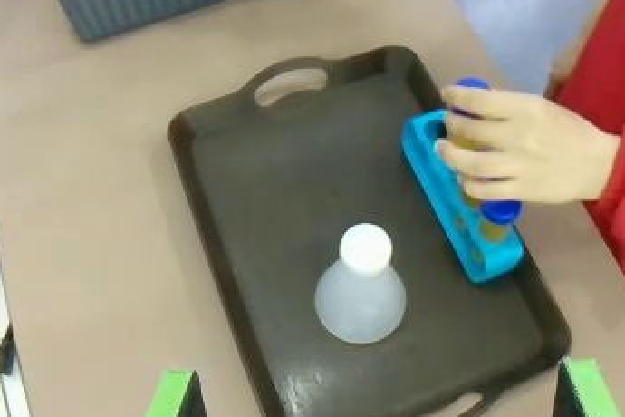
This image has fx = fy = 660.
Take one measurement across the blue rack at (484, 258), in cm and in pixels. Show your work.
Actual size ≈ 17.3 cm
Edges: (421, 116), (502, 274)
Size in the image = √((502 - 421)² + (274 - 116)²) = 178 px
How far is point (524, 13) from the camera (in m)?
2.041
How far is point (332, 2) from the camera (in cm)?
79.2
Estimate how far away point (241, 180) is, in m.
0.667
